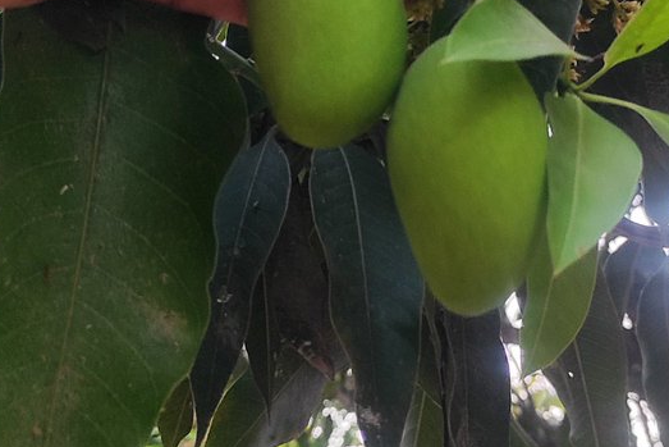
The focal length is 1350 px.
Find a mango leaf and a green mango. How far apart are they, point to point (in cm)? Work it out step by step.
Mango leaf: at (371, 291), depth ≈ 56.6 cm
Green mango: at (468, 176), depth ≈ 39.0 cm
Gap in the image plane ≈ 6.1 cm
Depth gap = 56.6 - 39.0 = 17.6 cm
Straight-line distance = √(gap in the image plane² + depth gap²) = √(6.1² + 17.6²) = 18.6 cm
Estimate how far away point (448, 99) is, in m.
0.401
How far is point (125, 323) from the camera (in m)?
0.457
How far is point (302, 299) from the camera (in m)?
0.657
